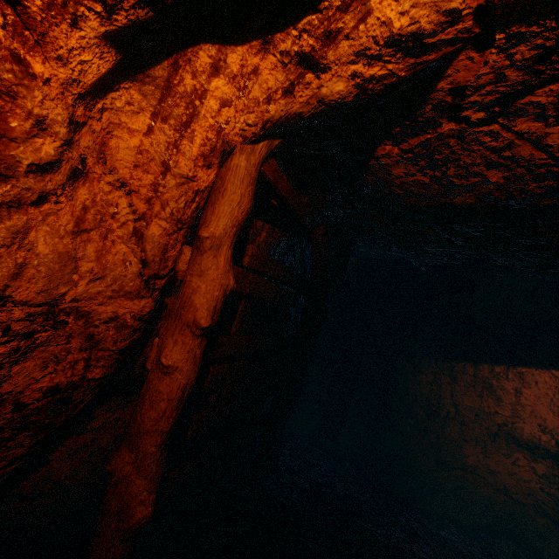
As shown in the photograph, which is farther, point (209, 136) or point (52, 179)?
point (209, 136)

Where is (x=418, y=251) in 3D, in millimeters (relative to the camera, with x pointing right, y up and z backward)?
(2529, 499, -5074)

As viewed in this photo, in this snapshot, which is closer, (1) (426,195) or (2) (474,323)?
(1) (426,195)

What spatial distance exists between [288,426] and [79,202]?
4820 mm

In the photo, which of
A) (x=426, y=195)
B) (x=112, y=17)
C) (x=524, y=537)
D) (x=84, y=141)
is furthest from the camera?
(x=524, y=537)

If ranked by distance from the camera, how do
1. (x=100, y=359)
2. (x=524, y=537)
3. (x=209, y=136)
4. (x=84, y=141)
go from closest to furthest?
(x=84, y=141) → (x=209, y=136) → (x=100, y=359) → (x=524, y=537)

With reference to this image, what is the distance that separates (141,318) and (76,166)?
1079 millimetres

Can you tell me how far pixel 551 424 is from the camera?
194 inches

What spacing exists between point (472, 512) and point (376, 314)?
3960mm

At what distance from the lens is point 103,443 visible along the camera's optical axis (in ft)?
9.01

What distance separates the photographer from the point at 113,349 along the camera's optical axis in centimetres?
205

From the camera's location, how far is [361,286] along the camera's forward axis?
666 centimetres

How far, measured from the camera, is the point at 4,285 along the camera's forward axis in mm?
1421

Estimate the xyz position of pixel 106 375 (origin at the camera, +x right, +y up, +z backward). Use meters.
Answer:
(-1.33, -0.73, -2.14)

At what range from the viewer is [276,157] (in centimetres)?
315

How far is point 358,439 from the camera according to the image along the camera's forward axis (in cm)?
603

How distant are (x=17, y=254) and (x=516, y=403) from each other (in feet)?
23.5

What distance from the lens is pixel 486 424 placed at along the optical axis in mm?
5273

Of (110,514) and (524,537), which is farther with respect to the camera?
(524,537)

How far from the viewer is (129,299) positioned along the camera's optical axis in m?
2.01

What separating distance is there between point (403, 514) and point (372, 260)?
4803 millimetres

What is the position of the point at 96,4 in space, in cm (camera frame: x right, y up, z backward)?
(-74, 111, -113)

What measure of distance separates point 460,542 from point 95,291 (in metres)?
6.66
